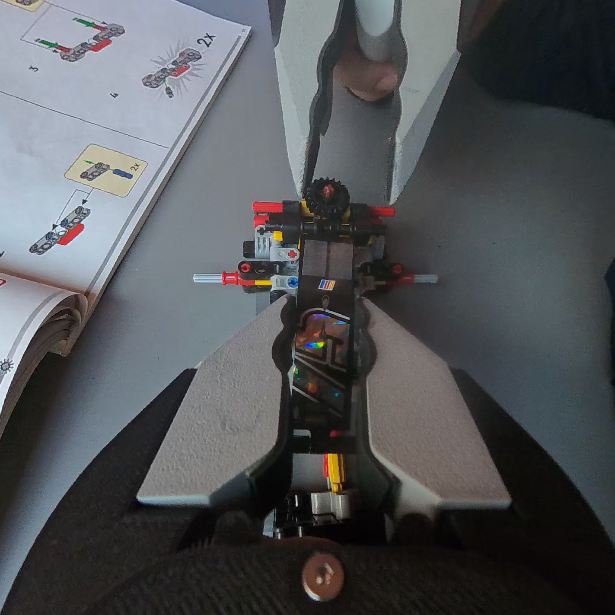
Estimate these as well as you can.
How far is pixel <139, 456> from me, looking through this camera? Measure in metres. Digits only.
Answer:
0.071
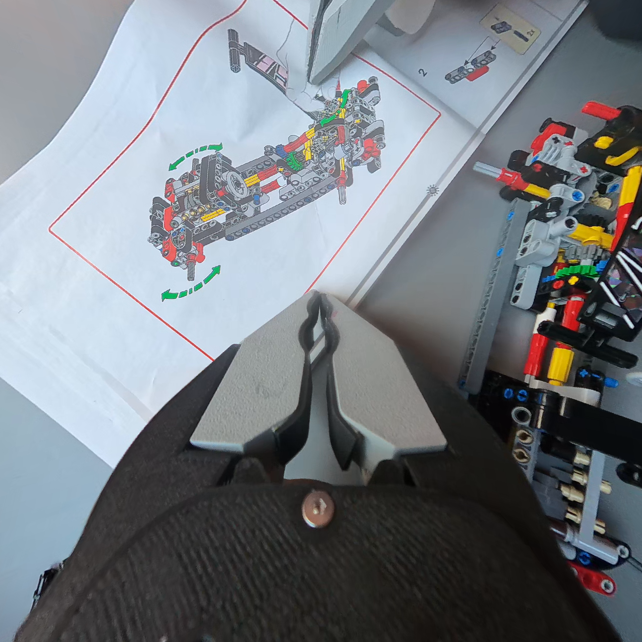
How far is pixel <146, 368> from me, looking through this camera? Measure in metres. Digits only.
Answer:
0.130
